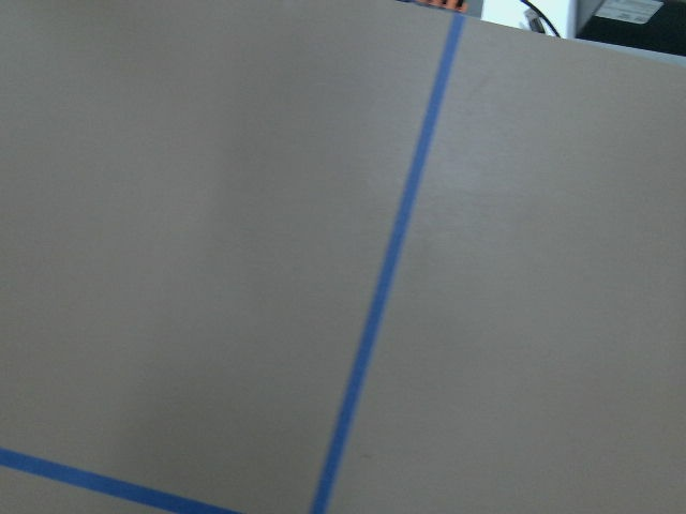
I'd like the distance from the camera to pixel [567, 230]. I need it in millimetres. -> 355 mm
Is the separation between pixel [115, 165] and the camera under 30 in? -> yes
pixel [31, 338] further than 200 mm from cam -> yes
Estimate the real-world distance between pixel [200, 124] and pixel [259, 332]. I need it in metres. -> 0.159 m
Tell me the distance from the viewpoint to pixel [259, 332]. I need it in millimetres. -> 332 mm
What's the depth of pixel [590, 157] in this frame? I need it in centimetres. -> 36.8 cm
